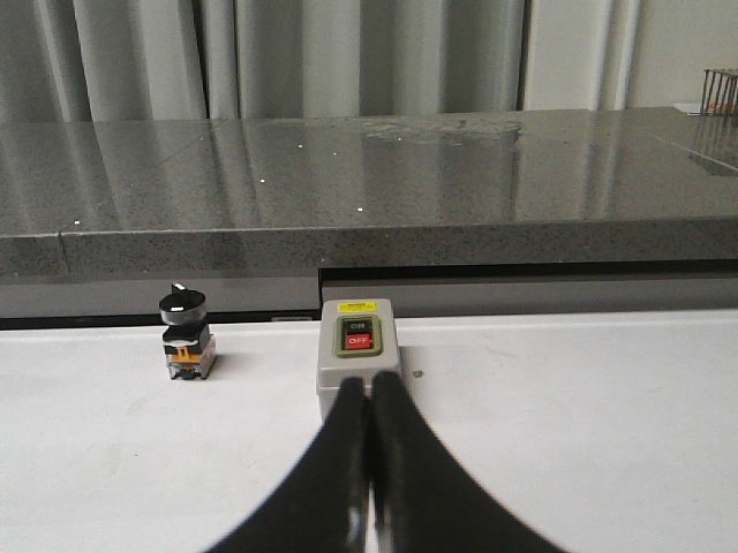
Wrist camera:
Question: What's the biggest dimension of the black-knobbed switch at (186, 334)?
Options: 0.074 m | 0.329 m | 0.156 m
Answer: 0.074 m

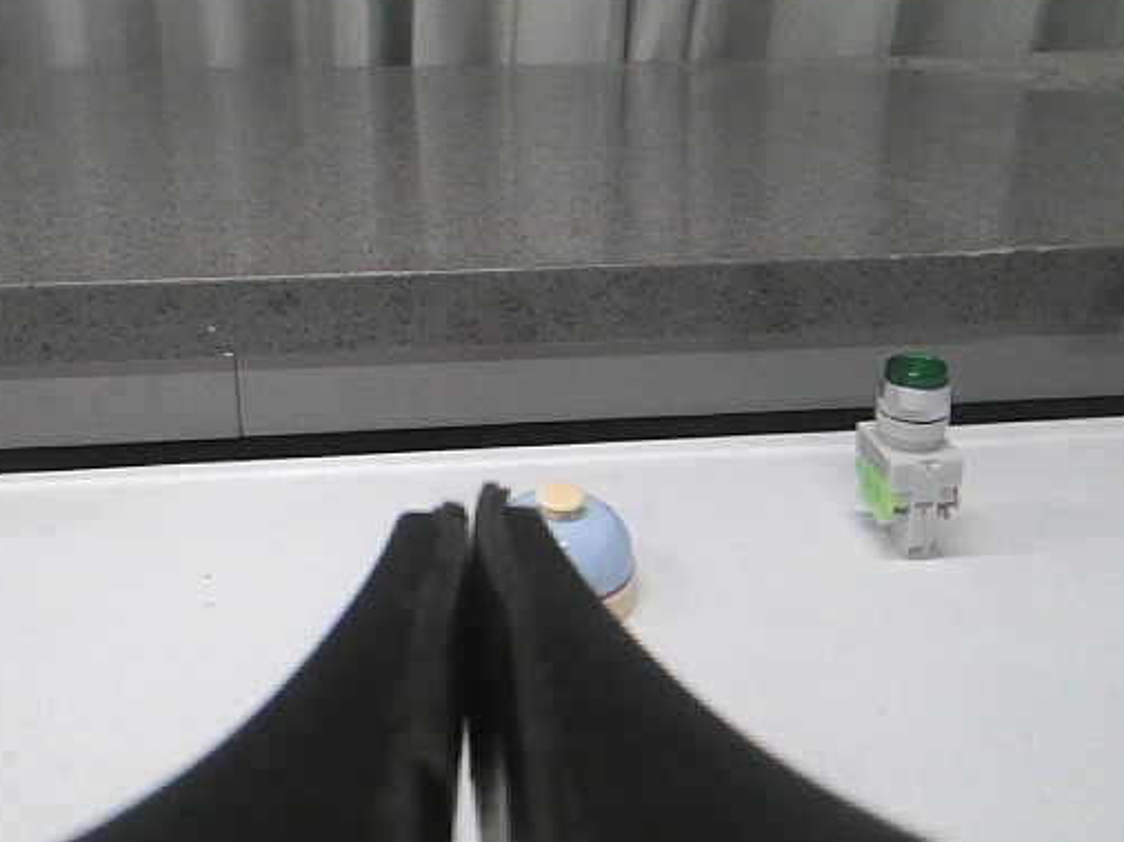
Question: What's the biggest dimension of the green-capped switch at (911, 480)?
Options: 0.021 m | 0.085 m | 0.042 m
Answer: 0.085 m

